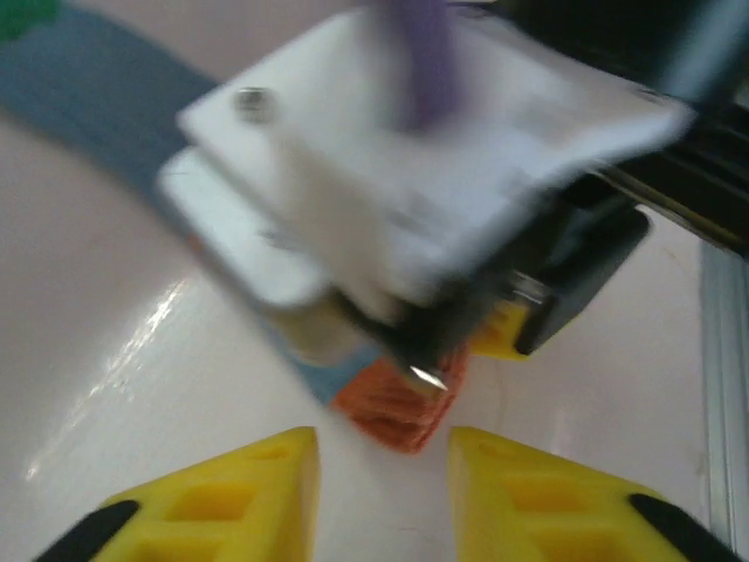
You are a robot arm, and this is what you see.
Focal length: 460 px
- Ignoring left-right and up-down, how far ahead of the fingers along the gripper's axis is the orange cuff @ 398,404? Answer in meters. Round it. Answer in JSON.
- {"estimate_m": 0.04}
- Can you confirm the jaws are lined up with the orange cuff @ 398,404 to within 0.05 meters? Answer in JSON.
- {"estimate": true}
